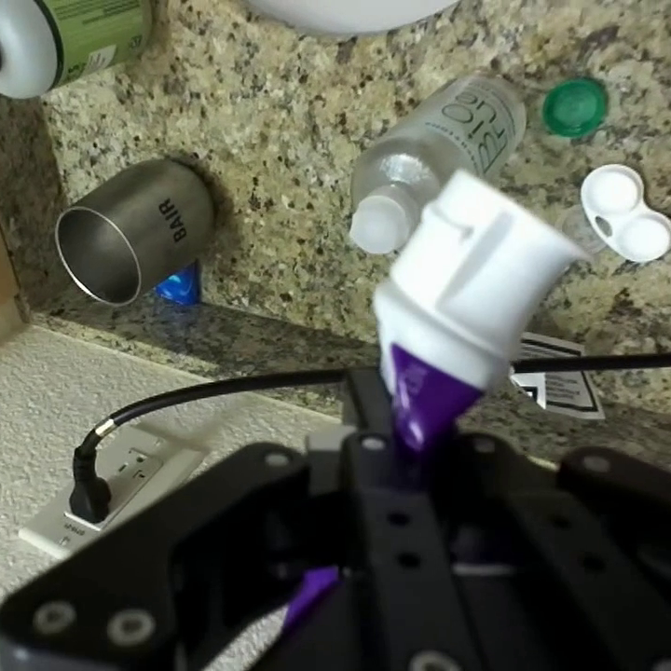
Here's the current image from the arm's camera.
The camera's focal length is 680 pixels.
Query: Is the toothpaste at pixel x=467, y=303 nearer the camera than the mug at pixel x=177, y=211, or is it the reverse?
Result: toothpaste
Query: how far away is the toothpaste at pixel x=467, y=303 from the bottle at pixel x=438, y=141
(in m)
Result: 0.218
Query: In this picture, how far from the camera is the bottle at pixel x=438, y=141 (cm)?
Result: 31.9
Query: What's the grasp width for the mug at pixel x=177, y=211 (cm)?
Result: 8.1
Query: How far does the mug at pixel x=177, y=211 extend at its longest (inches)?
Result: 4.9
